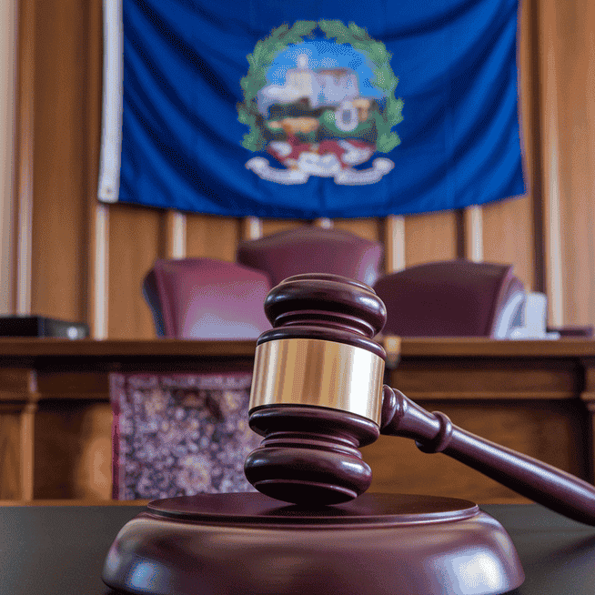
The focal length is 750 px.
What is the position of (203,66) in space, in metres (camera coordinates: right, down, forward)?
(-0.49, -1.19, 3.87)

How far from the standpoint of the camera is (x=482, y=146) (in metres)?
3.84

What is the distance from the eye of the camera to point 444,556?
0.99 feet

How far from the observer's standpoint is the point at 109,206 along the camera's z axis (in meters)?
3.90

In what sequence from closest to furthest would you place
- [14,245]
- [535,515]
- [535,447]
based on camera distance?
[535,515], [535,447], [14,245]

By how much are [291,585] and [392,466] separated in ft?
3.84

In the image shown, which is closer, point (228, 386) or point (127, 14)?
point (228, 386)

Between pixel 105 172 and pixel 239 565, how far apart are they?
12.3 ft

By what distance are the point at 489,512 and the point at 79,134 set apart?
372 cm

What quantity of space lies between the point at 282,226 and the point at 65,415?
2.38m

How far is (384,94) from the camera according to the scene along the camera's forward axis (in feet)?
12.8

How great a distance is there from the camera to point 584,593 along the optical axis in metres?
0.32

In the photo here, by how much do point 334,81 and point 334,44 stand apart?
193 mm

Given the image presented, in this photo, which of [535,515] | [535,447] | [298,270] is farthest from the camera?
[298,270]

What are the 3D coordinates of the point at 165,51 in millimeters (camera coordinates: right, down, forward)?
(-676, -1257, 3843)

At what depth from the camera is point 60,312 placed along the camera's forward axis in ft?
12.6

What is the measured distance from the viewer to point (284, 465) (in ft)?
1.10

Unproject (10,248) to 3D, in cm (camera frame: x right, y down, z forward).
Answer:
(-147, -25, 385)

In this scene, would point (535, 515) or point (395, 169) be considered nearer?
point (535, 515)

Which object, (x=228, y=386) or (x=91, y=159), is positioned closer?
(x=228, y=386)

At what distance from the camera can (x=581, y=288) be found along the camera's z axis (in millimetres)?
3892

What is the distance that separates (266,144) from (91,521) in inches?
136

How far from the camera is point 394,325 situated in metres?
2.39
